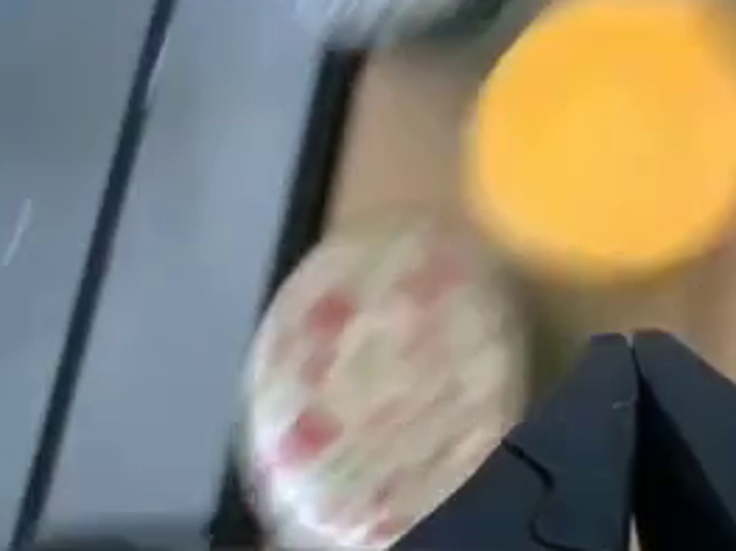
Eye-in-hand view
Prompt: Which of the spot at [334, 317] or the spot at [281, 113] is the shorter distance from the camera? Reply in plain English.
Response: From the camera's viewpoint, the closer of the spot at [334, 317] and the spot at [281, 113] is the spot at [334, 317].

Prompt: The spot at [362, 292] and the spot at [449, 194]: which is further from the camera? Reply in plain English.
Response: Seen from the camera, of the spot at [362, 292] and the spot at [449, 194] the further one is the spot at [449, 194].

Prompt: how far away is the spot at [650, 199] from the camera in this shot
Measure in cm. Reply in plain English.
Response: From the look of it, the spot at [650, 199] is 32.8 cm from the camera.

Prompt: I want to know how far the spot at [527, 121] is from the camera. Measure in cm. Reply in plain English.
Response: Looking through the camera, the spot at [527, 121] is about 36.3 cm away.

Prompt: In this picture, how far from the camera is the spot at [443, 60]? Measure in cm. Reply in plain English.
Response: The picture puts the spot at [443, 60] at a depth of 50.1 cm.

